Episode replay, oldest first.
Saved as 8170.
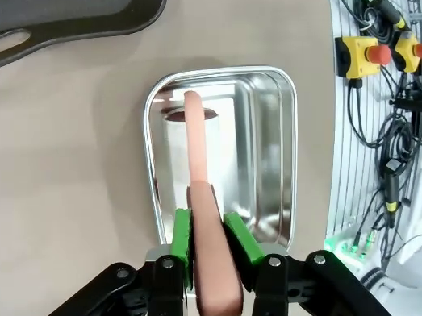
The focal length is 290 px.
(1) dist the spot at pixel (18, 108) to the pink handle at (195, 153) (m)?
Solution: 0.143 metres
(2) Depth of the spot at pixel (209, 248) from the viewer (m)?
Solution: 0.123 metres
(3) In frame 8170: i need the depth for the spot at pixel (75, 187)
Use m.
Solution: 0.224 metres
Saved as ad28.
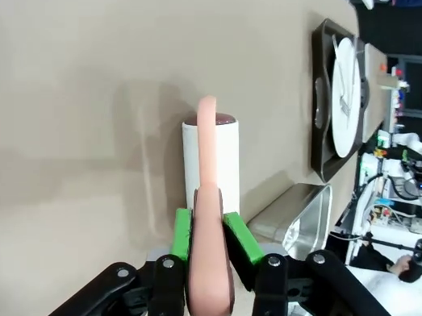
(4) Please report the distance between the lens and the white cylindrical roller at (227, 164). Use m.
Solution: 0.216 metres
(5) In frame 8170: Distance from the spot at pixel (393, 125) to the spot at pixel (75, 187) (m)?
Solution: 0.726 metres
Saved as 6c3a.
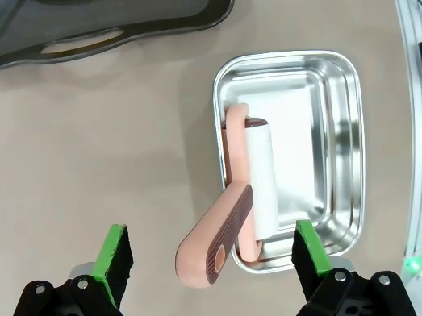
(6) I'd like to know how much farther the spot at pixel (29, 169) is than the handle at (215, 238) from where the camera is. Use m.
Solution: 0.122 metres
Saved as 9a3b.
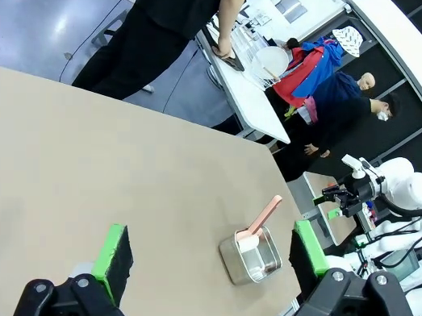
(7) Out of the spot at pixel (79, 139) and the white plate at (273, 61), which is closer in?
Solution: the spot at pixel (79, 139)
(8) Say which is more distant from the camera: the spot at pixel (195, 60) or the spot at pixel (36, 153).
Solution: the spot at pixel (195, 60)
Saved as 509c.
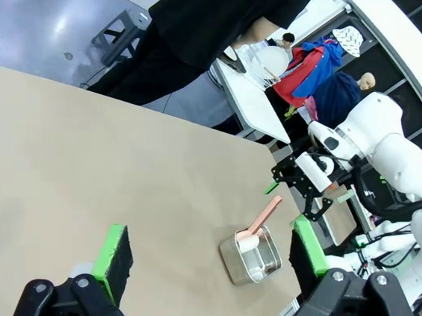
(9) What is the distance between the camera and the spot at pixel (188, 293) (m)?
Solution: 0.502 metres
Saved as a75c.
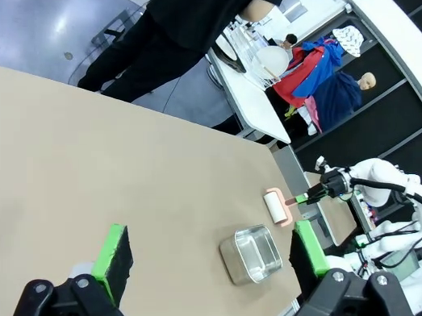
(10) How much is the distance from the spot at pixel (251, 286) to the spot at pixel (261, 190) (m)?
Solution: 0.385 metres
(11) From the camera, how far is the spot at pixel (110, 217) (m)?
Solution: 0.460 metres
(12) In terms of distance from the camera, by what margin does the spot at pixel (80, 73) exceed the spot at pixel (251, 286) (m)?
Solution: 1.247 metres
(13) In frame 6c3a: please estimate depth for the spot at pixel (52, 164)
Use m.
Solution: 0.266 metres
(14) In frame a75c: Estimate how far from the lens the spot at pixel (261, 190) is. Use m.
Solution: 0.979 metres
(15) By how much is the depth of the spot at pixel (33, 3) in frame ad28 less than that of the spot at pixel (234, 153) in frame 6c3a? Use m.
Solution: 0.095 metres
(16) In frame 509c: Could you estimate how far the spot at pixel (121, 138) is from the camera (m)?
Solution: 0.578 metres
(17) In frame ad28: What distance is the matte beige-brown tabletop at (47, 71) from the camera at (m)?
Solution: 0.144 metres
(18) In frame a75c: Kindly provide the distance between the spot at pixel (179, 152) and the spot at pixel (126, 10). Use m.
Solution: 1.956 metres
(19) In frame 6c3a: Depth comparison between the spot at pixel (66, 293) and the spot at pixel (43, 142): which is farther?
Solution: the spot at pixel (43, 142)
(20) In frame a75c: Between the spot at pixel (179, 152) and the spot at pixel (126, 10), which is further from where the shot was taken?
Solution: the spot at pixel (126, 10)
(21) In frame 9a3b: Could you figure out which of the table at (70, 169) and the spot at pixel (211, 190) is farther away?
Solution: the spot at pixel (211, 190)
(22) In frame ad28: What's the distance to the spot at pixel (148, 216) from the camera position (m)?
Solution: 0.223 metres
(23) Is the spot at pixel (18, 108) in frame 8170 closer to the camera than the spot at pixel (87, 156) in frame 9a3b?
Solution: yes
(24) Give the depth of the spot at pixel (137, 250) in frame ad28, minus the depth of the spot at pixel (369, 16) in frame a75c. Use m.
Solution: -3.693 metres
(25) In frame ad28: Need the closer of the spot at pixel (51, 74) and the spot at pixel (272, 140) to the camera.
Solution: the spot at pixel (51, 74)
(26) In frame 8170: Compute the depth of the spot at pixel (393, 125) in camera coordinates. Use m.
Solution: 0.649 metres
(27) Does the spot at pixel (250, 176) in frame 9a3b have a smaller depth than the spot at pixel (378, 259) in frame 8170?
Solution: no
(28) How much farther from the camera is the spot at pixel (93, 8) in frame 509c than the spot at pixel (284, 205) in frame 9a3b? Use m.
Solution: 1.367 metres
